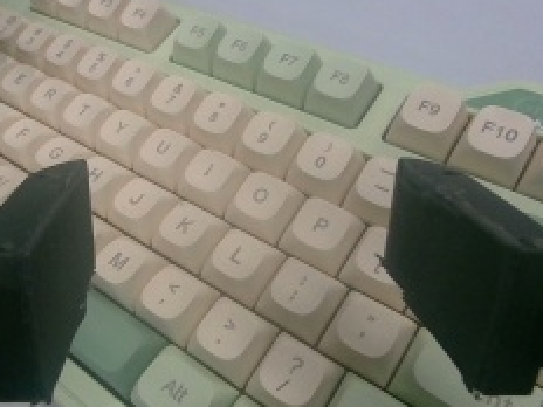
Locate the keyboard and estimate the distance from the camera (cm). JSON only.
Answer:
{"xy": [214, 153], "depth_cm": 15.1}

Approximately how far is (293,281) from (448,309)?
4.8cm

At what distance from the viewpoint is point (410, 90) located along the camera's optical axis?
0.161 meters

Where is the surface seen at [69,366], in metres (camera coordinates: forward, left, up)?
(0.127, 0.053, -0.043)

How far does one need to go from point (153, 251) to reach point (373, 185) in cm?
6.3

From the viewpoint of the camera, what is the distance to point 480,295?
7.8 centimetres

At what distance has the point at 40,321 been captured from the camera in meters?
0.067

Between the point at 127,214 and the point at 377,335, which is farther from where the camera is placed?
the point at 127,214

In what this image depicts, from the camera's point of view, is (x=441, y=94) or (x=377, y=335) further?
(x=441, y=94)

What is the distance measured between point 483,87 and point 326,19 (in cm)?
9.2

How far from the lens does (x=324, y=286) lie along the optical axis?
126 millimetres

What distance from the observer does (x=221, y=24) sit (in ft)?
0.572

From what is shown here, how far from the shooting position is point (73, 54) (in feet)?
0.593

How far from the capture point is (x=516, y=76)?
0.654 feet

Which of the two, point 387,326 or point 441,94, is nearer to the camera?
point 387,326

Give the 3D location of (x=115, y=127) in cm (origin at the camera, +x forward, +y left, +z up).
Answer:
(16.2, 5.1, 2.5)

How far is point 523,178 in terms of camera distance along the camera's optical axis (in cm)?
14.1

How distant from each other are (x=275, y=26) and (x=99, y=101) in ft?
0.317
